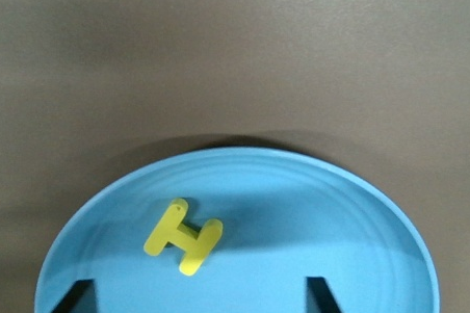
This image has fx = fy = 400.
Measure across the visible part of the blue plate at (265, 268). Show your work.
Physical span ≈ 18.0 cm
Endpoints: (43, 268), (434, 268)
Span in pixels = 434 − 43 = 391 px
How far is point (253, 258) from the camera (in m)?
0.207
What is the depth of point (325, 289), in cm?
13.9
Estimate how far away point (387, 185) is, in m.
0.200
